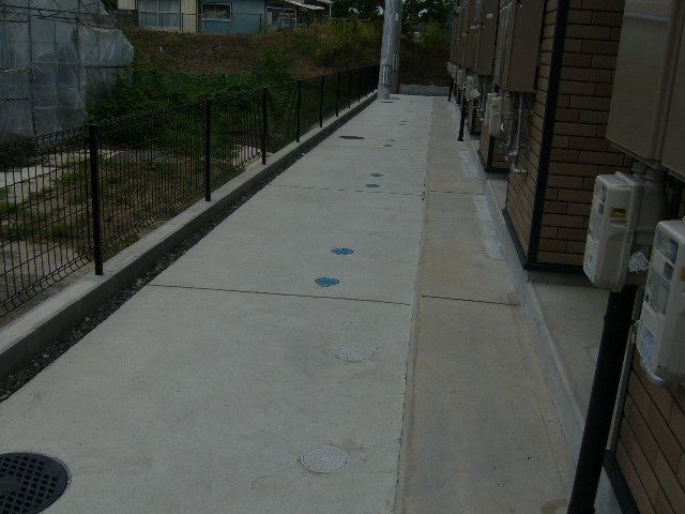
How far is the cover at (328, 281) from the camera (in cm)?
447.0
